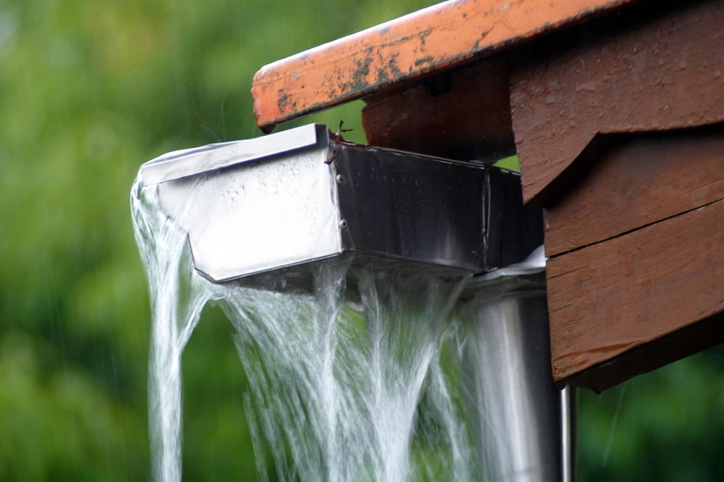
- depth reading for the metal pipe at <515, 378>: 1.40 m.
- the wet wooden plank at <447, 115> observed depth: 1.41 m.
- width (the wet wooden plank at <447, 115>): 0.08 m.
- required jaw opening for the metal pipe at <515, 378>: 0.08 m.
